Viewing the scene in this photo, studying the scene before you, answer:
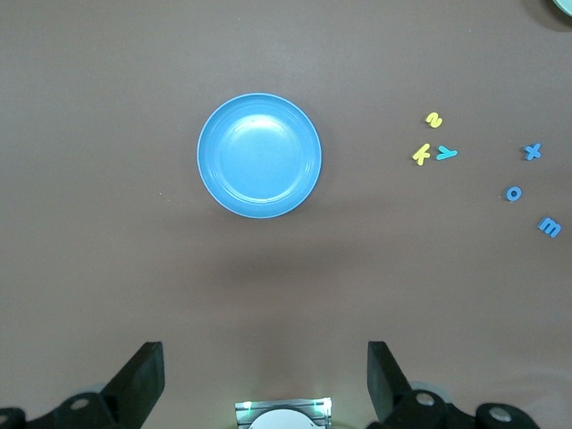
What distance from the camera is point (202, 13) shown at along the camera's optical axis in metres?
0.52

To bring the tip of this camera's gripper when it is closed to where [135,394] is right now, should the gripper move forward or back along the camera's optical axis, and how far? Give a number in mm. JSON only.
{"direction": "back", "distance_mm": 42}

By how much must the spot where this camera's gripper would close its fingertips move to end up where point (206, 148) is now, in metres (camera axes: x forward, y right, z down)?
(0.391, -0.121, -0.174)

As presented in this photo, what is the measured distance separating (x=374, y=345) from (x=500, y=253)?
1.970 feet

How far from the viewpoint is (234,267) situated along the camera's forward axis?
62.5 centimetres

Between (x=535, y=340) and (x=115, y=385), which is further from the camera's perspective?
(x=535, y=340)

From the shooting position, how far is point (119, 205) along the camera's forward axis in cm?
59.2

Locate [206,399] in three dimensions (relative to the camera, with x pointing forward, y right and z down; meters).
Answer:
(0.698, -0.168, 0.367)

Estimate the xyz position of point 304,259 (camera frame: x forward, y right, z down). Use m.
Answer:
(0.624, 0.028, 0.074)

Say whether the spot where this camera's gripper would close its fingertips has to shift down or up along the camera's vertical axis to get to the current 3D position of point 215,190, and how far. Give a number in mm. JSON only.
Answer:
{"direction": "up", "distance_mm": 108}

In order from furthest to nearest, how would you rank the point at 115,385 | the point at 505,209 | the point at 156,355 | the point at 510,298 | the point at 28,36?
the point at 510,298 → the point at 505,209 → the point at 28,36 → the point at 156,355 → the point at 115,385

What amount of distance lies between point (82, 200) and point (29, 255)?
146mm

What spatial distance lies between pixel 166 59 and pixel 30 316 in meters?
0.53

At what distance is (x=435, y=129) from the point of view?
570 mm

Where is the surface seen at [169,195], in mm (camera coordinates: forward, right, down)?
(589, -204, -39)

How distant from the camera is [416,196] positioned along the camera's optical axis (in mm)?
599

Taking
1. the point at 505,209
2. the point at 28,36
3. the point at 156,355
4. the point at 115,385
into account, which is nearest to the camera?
the point at 115,385

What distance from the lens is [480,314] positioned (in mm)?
660

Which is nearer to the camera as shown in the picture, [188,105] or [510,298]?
[188,105]

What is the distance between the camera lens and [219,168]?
571 mm

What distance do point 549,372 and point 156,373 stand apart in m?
0.84

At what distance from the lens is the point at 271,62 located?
1.771 ft

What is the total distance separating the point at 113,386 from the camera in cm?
11.5

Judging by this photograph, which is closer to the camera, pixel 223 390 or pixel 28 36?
pixel 28 36

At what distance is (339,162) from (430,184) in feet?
0.54

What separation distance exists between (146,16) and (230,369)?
0.63 m

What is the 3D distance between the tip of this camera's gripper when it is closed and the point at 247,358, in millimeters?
557
